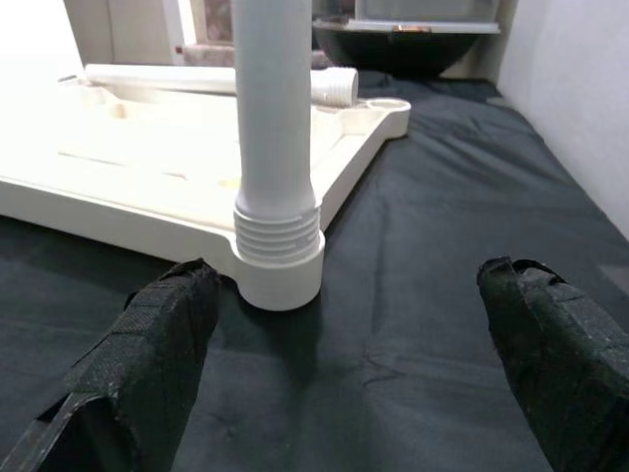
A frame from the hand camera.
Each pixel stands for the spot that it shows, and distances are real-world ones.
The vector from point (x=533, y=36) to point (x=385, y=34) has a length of 25.0 centimetres.
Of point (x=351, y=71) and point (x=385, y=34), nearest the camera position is point (x=351, y=71).
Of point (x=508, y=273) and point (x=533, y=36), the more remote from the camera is point (x=533, y=36).
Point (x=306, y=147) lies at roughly 19.4 centimetres from the camera.
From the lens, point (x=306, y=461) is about 15.9 centimetres away.
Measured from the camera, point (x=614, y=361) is 6.2 centimetres away.
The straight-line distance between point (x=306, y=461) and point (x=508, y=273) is 11.6 centimetres.
